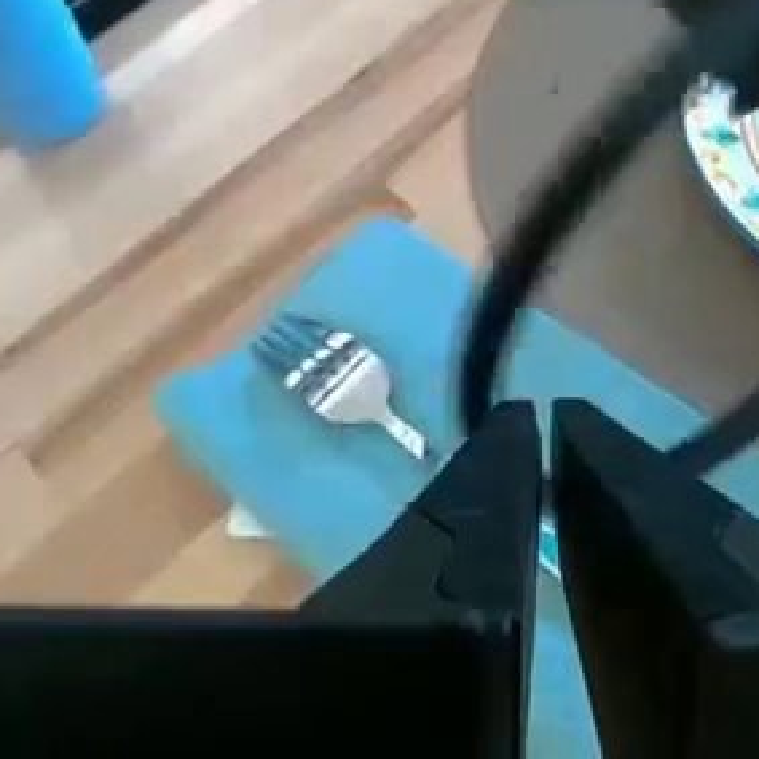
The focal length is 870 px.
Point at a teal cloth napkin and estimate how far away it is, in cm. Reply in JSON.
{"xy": [325, 478], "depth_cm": 30.7}
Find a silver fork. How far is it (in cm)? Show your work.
Position in the image: (312, 355)
Edge pixels: (329, 420), (380, 358)
Apparent span = √((380 − 329)² + (420 − 358)²) = 80 px
Real span ≈ 2.9 cm
Depth = focal length × real span / apparent span = 870 × 2.9 / 80 = 31.5 cm
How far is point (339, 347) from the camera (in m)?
0.328
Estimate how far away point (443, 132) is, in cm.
39.4
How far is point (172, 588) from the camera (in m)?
0.303
